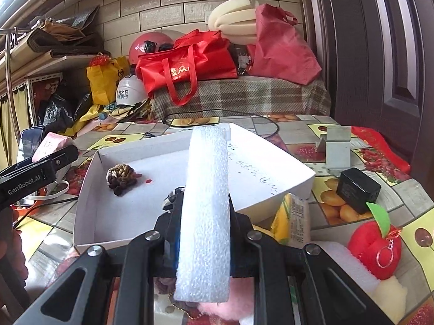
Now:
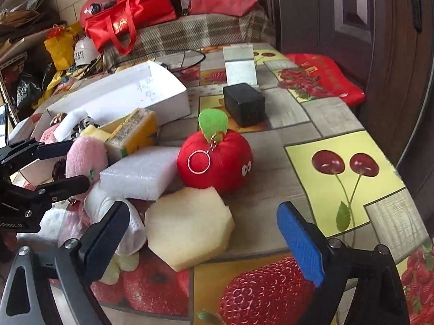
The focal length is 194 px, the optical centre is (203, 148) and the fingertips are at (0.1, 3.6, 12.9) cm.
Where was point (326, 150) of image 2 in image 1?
[420, 228]
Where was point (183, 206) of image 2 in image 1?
[387, 297]
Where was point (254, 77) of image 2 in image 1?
[348, 159]
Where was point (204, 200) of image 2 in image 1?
[389, 288]
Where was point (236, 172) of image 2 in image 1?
[399, 259]
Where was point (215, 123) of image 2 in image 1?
[383, 219]
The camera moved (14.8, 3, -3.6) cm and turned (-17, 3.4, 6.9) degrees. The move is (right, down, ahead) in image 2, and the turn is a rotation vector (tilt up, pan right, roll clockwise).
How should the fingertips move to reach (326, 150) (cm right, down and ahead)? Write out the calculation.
Match in image 1: (420, 228)
Lens distortion: too large to triangulate
Depth: about 17.8 cm
Right of the camera: about 13.2 cm
Down from the camera: about 0.2 cm
Offset = (right, down, depth) - fingertips = (13.2, 0.2, 17.8) - (0.1, 3.6, 12.9) = (13.1, -3.4, 4.9) cm
Between the fingers? no
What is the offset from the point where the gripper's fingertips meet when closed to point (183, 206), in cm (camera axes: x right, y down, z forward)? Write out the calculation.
Match in image 1: (387, 297)
Lens distortion: too large to triangulate
Depth: about 13.2 cm
Right of the camera: about -1.4 cm
Down from the camera: about 4.1 cm
Offset = (right, down, depth) - fingertips = (-1.4, 4.1, 13.2) - (0.1, 3.6, 12.9) = (-1.5, 0.5, 0.3) cm
Between the fingers? yes
